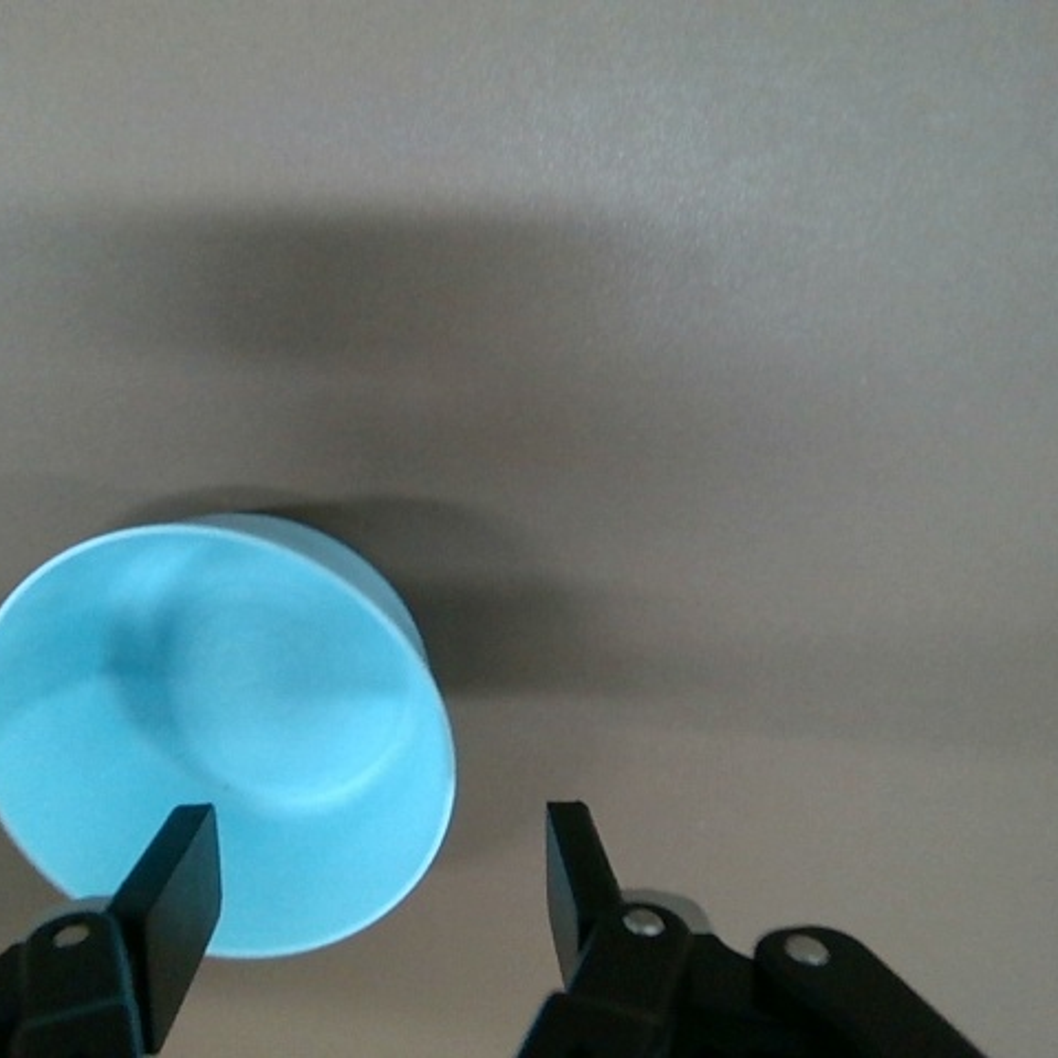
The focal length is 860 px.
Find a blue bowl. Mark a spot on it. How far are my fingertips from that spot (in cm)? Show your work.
Where the fingertips would meet: at (381, 843), depth: about 16.4 cm
Blue bowl: at (228, 662), depth: about 25.1 cm
Forward = object depth - fingertip depth = 25.1 - 16.4 = 8.7 cm
Right of the fingertips: about -5.1 cm
Down from the fingertips: about -2.2 cm
Total distance = sqrt(forward^2 + right^2 + down^2) = sqrt(8.7^2 + (-5.1)^2 + (-2.2)^2) = 10.3 cm
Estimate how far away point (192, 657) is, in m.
0.252
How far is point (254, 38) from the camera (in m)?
0.199
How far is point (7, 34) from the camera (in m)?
0.203
